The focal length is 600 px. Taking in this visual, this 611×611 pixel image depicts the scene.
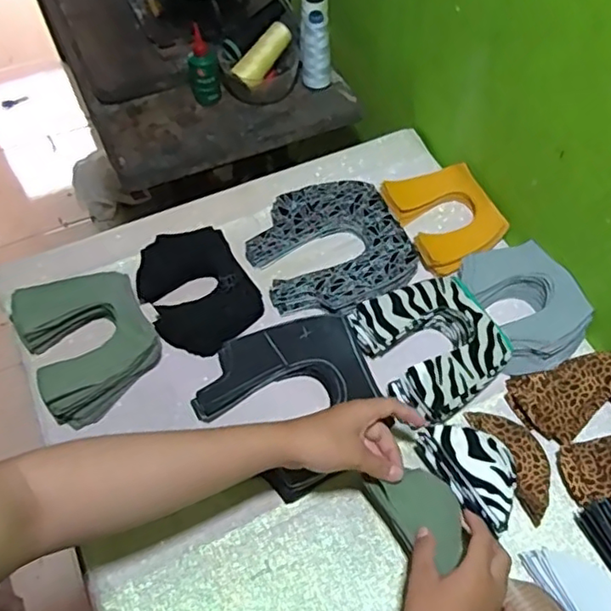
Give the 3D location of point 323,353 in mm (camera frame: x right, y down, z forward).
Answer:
(21, 54, 670)

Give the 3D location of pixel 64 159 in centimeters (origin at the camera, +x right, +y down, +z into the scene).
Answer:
(-81.1, -49.1, 208.8)

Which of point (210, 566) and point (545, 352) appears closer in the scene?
point (210, 566)

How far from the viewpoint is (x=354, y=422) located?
20.60 inches

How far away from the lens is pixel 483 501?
21.29 inches

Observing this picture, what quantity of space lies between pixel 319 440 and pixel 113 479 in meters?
0.16

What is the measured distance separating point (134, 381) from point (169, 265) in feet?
0.52

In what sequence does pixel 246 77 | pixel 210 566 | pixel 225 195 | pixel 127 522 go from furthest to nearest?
pixel 246 77 → pixel 225 195 → pixel 210 566 → pixel 127 522

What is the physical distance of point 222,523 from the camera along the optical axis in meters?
0.60

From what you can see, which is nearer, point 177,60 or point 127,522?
point 127,522

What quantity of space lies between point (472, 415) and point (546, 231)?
245 mm

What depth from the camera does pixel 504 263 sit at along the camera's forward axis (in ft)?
2.38

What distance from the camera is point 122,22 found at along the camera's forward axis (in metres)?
1.04

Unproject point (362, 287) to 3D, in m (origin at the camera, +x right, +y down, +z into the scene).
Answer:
(0.069, -0.021, 0.719)

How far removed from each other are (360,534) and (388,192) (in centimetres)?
44.5

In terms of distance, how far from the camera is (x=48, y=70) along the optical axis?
2.10m

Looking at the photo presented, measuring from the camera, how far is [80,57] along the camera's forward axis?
100.3 centimetres

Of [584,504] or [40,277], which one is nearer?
[584,504]

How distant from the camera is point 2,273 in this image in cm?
76.0

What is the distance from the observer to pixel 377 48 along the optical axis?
94.2 centimetres

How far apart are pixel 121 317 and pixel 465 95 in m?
0.51

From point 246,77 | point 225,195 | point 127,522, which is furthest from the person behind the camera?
point 246,77

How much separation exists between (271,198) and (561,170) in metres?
0.37
